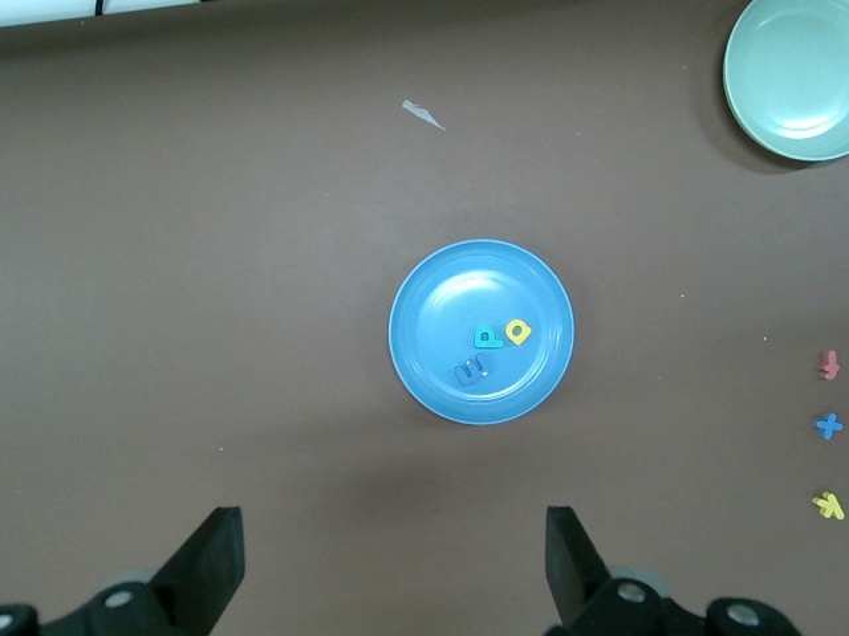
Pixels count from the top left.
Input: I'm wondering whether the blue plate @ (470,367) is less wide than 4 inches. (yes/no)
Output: No
